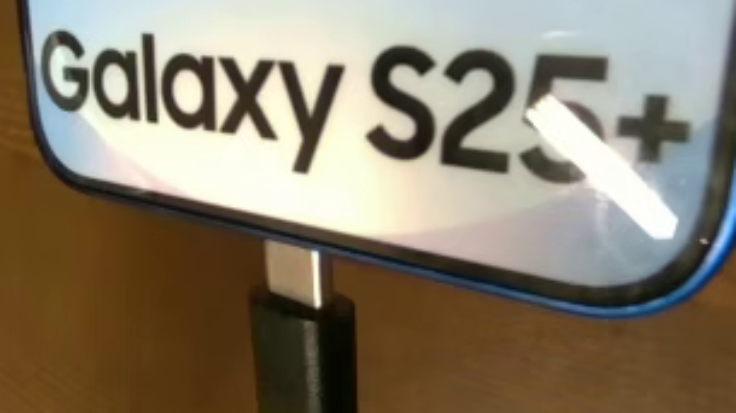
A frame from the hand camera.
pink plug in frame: no
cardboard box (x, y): no cardboard box in this image
closest to lens, point (722, 409) or point (305, 259): point (305, 259)
depth reading for point (8, 129) (cm): 54.7
